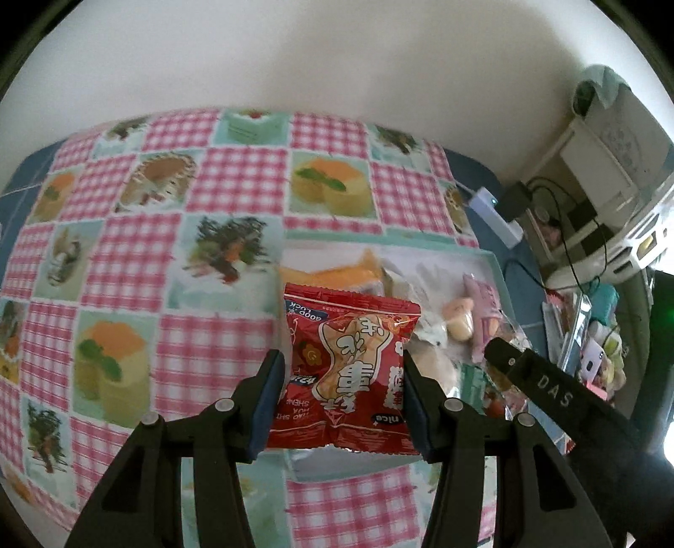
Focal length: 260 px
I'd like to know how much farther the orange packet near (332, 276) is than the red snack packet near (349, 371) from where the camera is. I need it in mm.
Roughly 121 millimeters
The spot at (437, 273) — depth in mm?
Roughly 314 millimeters
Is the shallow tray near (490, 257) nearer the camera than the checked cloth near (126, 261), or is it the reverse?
The checked cloth
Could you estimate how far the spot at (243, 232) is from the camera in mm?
Roughly 273 millimeters
